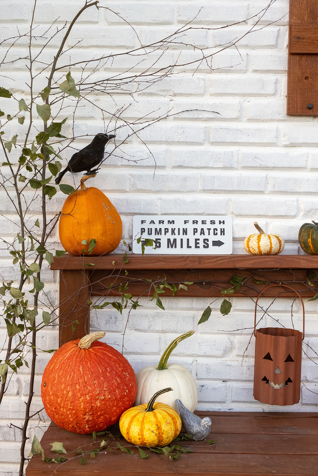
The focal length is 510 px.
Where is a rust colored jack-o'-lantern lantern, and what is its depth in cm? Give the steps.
Location: (278, 363)
Opposite edges: (277, 404), (278, 285)
Size in pixels = sqrt((278 - 277)^2 + (404 - 285)^2) = 119 px
Actual size ≈ 30.9 cm
Depth = focal length * actual size / size in pixels = 510 * 30.9 / 119 = 132.4 cm
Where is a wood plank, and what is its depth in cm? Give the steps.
Location: (74, 305)
Opposite edges: (72, 339), (75, 271)
Size in pixels = sqrt((75 - 72)^2 + (339 - 271)^2) = 68 px
Actual size ≈ 19.0 cm
Depth = focal length * actual size / size in pixels = 510 * 19.0 / 68 = 142.5 cm
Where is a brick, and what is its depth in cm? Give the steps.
Location: (212, 13)
Opposite edges: (178, 13), (248, 12)
Size in pixels = sqrt((248 - 178)^2 + (13 - 12)^2) = 70 px
Actual size ≈ 19.8 cm
Depth = focal length * actual size / size in pixels = 510 * 19.8 / 70 = 144.3 cm
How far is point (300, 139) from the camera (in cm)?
148.2
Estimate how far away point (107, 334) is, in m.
1.49
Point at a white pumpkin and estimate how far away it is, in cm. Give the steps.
Location: (168, 380)
Opposite edges: (135, 404), (194, 331)
Size in pixels = sqrt((194 - 135)^2 + (404 - 331)^2) = 94 px
Actual size ≈ 24.5 cm
Depth = focal length * actual size / size in pixels = 510 * 24.5 / 94 = 132.9 cm
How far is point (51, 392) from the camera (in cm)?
126.5
